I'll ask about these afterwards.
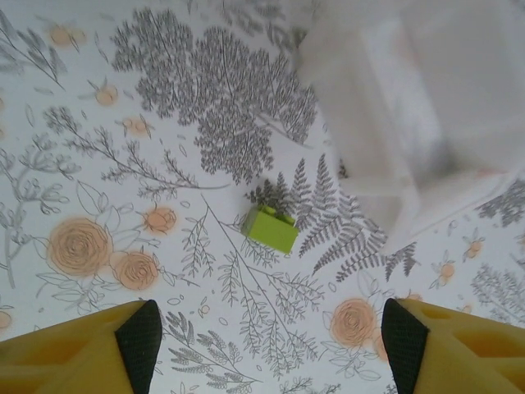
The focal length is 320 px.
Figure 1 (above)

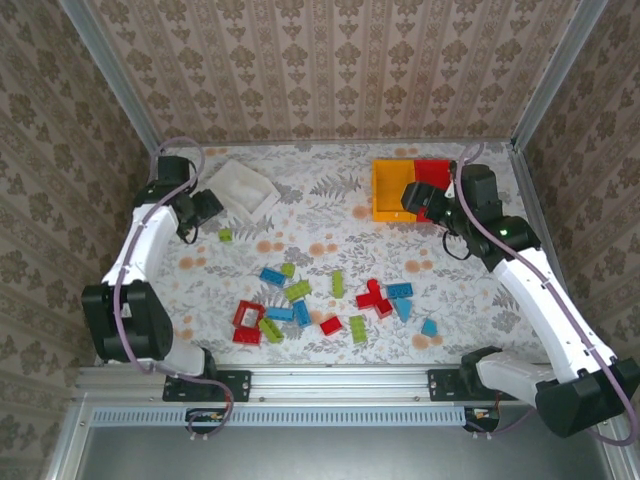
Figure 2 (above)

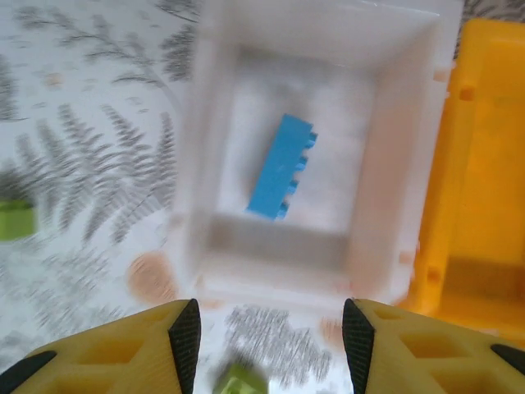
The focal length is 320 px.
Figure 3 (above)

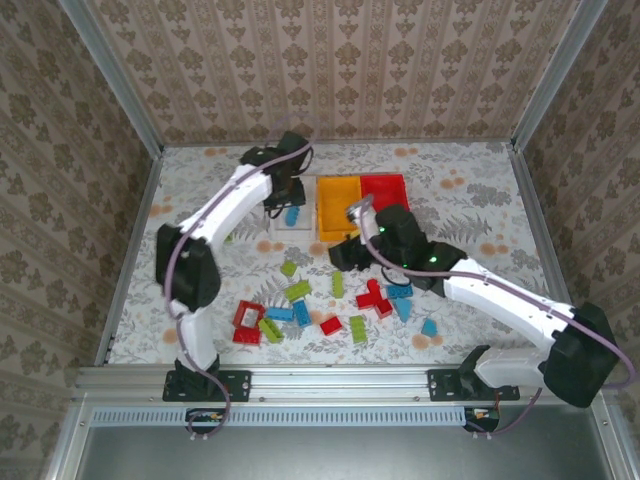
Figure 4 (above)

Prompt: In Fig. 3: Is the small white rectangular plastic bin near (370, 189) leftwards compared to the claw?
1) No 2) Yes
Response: 1

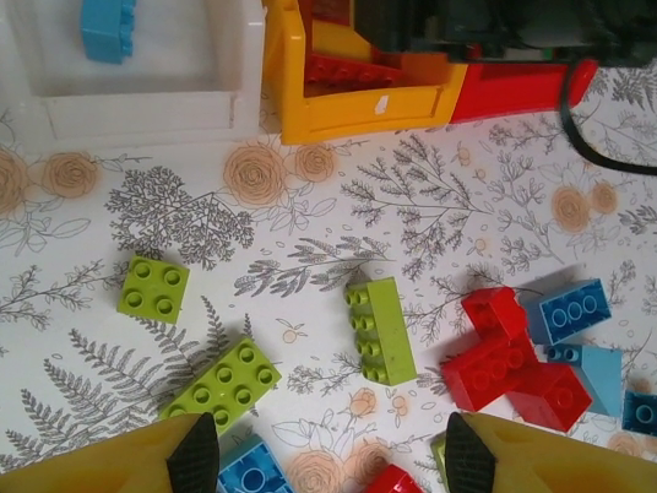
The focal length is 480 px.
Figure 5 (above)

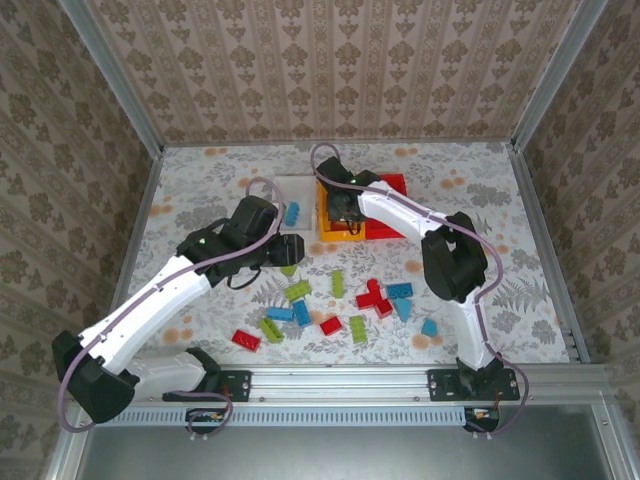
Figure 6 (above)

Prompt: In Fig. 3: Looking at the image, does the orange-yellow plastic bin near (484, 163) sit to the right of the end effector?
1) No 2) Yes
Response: 2

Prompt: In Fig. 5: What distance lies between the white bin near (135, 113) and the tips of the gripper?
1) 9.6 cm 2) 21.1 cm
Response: 2

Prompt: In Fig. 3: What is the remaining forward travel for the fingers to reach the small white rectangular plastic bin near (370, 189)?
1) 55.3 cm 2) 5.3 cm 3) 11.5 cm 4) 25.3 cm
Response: 3

